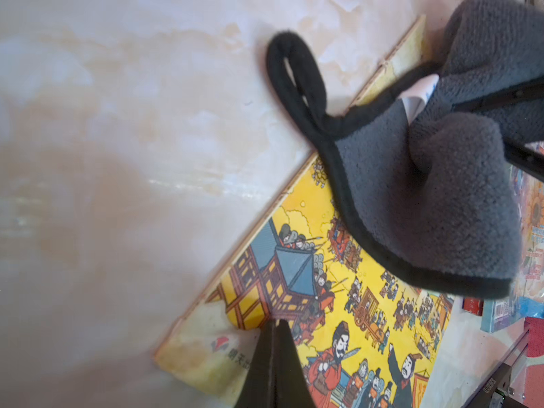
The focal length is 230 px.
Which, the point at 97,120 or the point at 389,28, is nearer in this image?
the point at 97,120

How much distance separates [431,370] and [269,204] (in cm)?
21.1

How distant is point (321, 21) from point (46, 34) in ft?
0.329

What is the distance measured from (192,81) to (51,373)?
0.290 ft

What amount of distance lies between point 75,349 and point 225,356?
0.047 metres

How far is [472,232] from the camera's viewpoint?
0.307 feet

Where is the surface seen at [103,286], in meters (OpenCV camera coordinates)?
(-0.049, 0.023, 0.068)

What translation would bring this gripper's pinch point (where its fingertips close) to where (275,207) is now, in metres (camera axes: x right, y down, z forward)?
(0.000, -0.048, 0.001)

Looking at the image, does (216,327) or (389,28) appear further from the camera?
(389,28)

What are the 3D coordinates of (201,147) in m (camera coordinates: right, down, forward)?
(-0.024, -0.018, 0.080)

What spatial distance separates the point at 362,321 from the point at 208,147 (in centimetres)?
12.3

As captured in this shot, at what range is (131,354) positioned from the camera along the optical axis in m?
0.073

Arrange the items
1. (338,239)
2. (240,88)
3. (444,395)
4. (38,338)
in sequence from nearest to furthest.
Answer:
(38,338), (240,88), (338,239), (444,395)

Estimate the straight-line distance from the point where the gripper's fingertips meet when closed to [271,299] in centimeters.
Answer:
1.1

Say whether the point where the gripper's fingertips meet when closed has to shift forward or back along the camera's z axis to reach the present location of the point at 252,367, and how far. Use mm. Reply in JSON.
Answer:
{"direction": "back", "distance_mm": 27}

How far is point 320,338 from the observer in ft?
0.376

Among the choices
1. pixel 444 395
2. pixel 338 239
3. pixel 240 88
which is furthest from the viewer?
pixel 444 395

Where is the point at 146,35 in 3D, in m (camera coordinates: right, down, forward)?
(-0.038, -0.047, 0.068)

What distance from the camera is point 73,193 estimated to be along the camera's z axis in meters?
0.062

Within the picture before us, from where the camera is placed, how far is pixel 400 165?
0.128m

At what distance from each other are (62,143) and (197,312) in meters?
0.062

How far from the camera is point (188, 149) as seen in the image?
77 mm

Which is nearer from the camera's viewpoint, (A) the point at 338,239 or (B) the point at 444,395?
(A) the point at 338,239

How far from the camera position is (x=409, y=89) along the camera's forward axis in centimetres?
12.9

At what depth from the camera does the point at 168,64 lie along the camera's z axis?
7.2 centimetres

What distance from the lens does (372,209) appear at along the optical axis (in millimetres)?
117

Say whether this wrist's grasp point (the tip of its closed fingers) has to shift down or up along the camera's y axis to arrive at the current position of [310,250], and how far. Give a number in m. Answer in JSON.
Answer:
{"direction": "up", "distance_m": 0.028}
